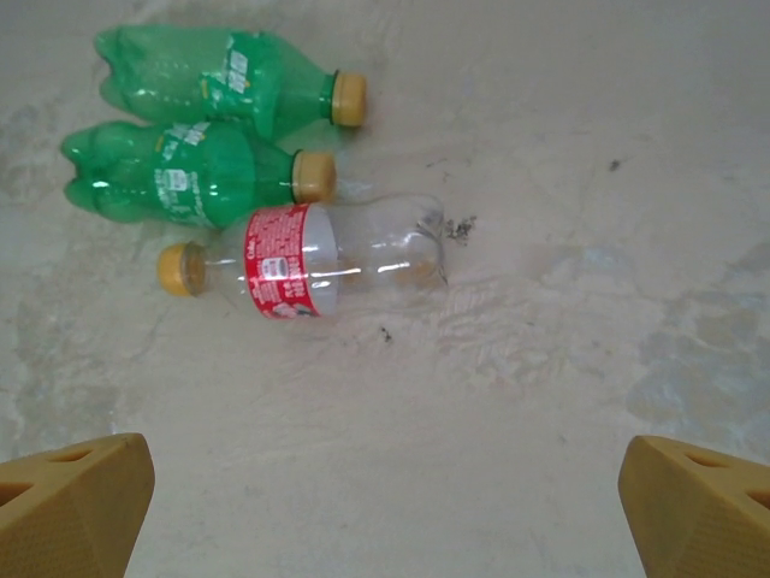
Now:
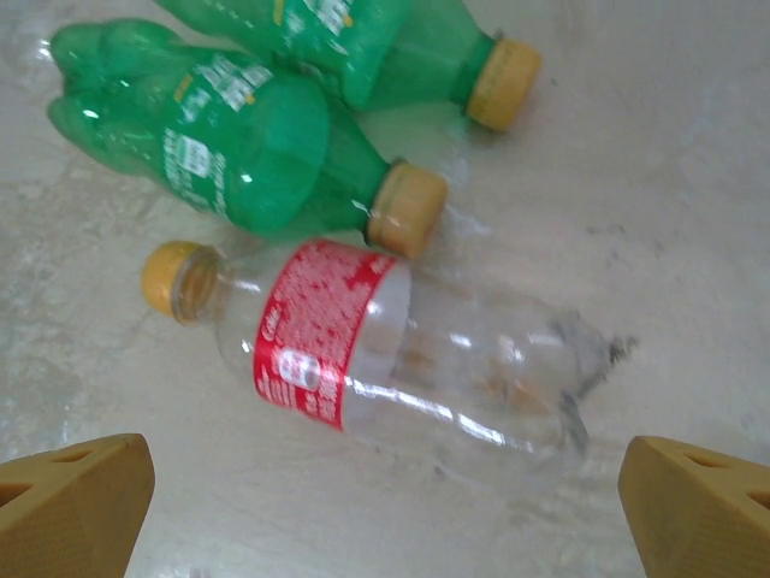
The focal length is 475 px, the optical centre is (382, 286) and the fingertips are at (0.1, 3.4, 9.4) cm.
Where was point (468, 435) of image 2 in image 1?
[388, 275]
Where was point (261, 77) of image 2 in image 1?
[204, 126]
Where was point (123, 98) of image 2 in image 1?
[118, 165]
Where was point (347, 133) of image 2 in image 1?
[264, 146]
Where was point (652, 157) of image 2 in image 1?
[448, 116]
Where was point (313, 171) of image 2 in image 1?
[250, 170]
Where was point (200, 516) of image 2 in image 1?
[236, 444]
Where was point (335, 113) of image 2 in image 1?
[254, 137]
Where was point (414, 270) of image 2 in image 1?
[327, 203]
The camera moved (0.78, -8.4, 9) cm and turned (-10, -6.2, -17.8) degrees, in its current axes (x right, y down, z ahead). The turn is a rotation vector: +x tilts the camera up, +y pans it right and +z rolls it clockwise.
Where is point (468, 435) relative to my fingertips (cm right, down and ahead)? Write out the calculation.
Match in image 1: (388, 275)
Lens distortion: small
With the camera's turn undone = (388, 275) rotated by (10, 6.2, 17.8) degrees = (456, 202)
Parallax in y = 202 - 435 = -233 px
Pixels from centre = 202 - 286 = -84 px
Depth = (focal length · move down - pixels from centre · move ahead) / parallax = (475 · (-8.4) - (-84) · 9) / (-233) = (-3990 - (-756)) / (-233) = -3234 / (-233) = 13.9 cm
Right of the camera = (x - centre x) · depth / focal length = (468 - 382) · 13.9 / 475 = 2.5 cm
Down from the camera = (y - centre y) · depth / focal length = (435 - 286) · 13.9 / 475 = 4.4 cm
From the fingertips = (right, down, depth) - fingertips = (2.5, 4.4, 13.9) - (0.1, 3.4, 9.4) = (2.4, 1.0, 4.5) cm
Between the fingers? no
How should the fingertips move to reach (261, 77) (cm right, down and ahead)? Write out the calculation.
Match in image 1: (204, 126)
Lens distortion: small
With the camera's turn undone = (204, 126) rotated by (10, 6.2, 17.8) degrees = (320, -9)
Parallax in y = -9 - 77 = -86 px
Pixels from centre = -9 - 286 = -295 px
Depth = (focal length · move down - pixels from centre · move ahead) / parallax = (475 · (-8.4) - (-295) · 9) / (-86) = (-3990 - (-2655)) / (-86) = -1335 / (-86) = 15.5 cm
Right of the camera = (x - centre x) · depth / focal length = (261 - 382) · 15.5 / 475 = -3.9 cm
Down from the camera = (y - centre y) · depth / focal length = (77 - 286) · 15.5 / 475 = -6.8 cm
From the fingertips = (right, down, depth) - fingertips = (-3.9, -6.8, 15.5) - (0.1, 3.4, 9.4) = (-4.0, -10.2, 6.1) cm
Between the fingers? no
